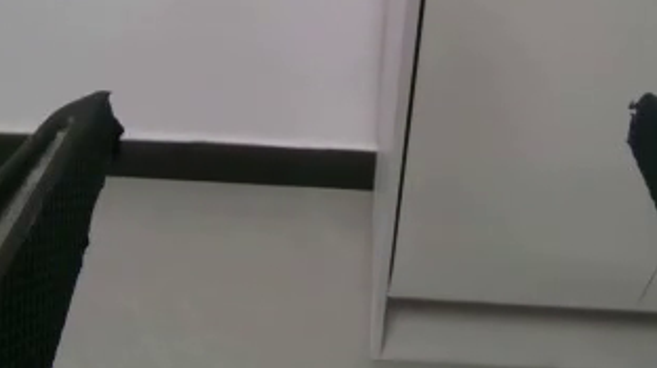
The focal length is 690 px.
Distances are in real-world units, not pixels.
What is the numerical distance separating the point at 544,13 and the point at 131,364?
62.1cm

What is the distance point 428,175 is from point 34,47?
0.568m

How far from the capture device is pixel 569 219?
0.638 m

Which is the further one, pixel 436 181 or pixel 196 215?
pixel 196 215

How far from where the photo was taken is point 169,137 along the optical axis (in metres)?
0.965

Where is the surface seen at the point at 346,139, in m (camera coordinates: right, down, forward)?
(0.021, -0.062, 0.956)

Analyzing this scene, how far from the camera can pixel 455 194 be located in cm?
61.2

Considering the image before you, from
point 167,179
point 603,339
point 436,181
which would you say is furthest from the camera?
point 167,179

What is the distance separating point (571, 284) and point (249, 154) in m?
0.466

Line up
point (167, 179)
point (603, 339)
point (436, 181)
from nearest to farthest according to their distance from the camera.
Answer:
1. point (436, 181)
2. point (603, 339)
3. point (167, 179)

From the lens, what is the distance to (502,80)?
0.521 metres

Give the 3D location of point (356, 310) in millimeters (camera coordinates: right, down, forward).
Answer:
(32, 158, 875)

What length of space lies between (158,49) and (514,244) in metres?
0.500

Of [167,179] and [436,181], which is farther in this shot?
[167,179]

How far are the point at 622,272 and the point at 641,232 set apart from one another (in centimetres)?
6.5

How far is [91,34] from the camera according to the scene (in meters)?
0.853

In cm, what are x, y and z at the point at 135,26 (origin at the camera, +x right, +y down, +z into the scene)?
(-24.4, -19.8, 84.2)

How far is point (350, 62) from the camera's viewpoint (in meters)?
0.865

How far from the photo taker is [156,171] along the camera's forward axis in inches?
39.11

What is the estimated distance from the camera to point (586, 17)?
0.481 meters

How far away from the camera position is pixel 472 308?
854 millimetres

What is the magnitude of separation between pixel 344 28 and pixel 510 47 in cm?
36.2
